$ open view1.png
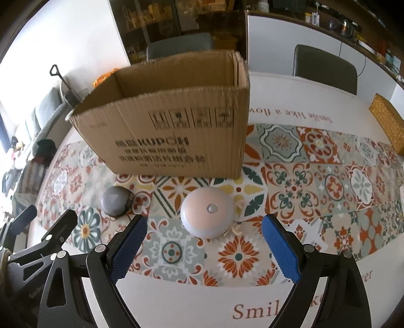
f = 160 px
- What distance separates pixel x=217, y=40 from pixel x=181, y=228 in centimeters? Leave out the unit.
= 113.1
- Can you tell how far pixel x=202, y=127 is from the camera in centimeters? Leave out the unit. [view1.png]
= 15.1
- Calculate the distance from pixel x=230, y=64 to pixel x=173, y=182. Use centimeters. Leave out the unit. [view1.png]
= 21.7
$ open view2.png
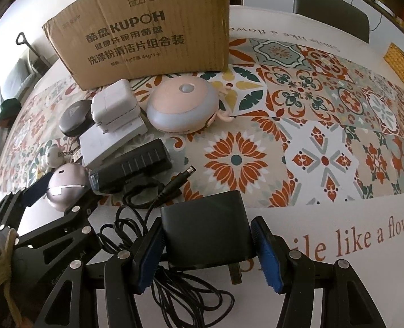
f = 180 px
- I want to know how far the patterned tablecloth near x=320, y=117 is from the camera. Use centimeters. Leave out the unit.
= 16.4
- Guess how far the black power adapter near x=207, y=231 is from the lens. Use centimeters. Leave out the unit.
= 8.9
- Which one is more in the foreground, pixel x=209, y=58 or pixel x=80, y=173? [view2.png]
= pixel x=80, y=173
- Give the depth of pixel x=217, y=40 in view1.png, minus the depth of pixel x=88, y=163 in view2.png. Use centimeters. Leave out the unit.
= 61.0
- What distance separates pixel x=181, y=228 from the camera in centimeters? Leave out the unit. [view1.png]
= 21.1
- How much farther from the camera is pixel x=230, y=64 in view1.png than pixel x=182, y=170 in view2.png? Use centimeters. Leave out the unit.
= 5.2
